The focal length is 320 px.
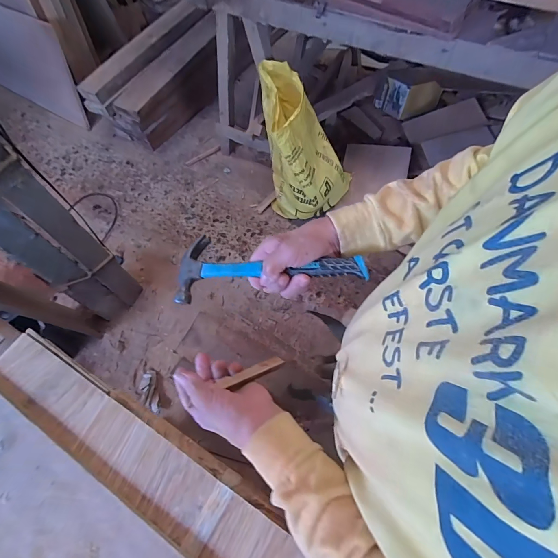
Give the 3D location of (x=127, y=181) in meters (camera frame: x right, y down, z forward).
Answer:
(-0.826, -0.535, 1.729)

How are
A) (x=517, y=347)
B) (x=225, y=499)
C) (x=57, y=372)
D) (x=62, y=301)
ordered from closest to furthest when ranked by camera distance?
(x=517, y=347), (x=225, y=499), (x=57, y=372), (x=62, y=301)

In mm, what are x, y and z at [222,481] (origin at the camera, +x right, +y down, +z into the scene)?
(-77, 276, 432)

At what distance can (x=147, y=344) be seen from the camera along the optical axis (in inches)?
55.39

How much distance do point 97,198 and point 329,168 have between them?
1.225 meters

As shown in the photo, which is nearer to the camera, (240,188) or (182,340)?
(182,340)

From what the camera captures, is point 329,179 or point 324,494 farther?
point 329,179

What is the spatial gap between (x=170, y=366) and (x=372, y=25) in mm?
1420

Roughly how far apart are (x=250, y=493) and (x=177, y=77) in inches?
76.55

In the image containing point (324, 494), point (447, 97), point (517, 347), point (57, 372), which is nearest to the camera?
point (517, 347)

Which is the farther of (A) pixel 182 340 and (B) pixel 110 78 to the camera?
(B) pixel 110 78

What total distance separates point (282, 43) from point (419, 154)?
1.078 meters

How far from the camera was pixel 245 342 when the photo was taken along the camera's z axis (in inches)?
52.56

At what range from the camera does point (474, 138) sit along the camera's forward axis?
60.63 inches

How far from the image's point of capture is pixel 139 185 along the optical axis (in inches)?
67.18

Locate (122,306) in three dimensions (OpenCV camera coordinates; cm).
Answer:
(-71.2, 12.6, 143.5)

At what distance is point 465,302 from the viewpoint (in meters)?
0.195

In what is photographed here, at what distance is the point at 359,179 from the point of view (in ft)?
5.043

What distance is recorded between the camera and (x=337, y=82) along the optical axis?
6.436 ft

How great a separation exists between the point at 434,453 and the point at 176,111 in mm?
2088

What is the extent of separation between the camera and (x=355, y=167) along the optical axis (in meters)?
1.538

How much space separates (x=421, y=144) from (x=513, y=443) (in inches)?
67.97

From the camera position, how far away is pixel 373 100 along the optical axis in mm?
1727
